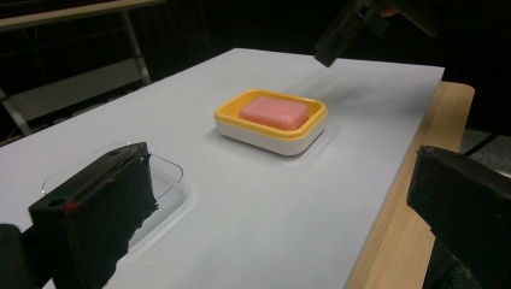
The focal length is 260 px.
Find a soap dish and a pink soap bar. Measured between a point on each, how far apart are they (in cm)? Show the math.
Soap dish: pixel (286, 142), depth ≈ 28.7 cm
Pink soap bar: pixel (282, 114), depth ≈ 30.5 cm
Gap in the image plane ≈ 3.2 cm
Depth gap = 30.5 − 28.7 = 1.8 cm
Straight-line distance = √(gap in the image plane² + depth gap²) = √(3.2² + 1.8²) = 3.7 cm
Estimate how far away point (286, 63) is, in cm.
59.4
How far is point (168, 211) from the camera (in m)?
0.253
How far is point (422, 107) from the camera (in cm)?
36.8
